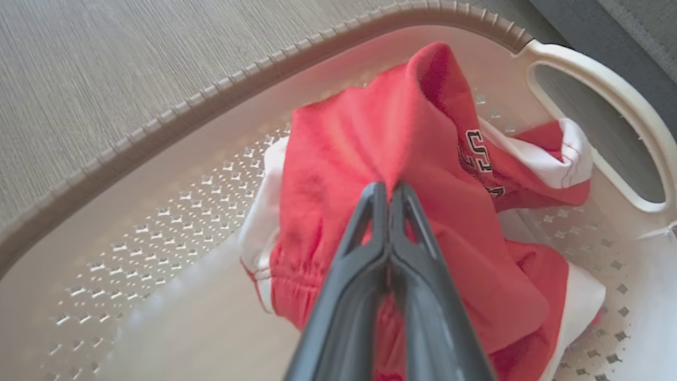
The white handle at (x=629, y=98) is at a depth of 148 mm.
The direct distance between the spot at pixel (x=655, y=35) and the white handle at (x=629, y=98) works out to 120 mm.
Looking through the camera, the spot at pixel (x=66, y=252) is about 174 mm away.
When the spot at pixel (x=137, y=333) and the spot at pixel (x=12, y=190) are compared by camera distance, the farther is the spot at pixel (x=12, y=190).
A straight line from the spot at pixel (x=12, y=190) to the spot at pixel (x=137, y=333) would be 176 mm long.
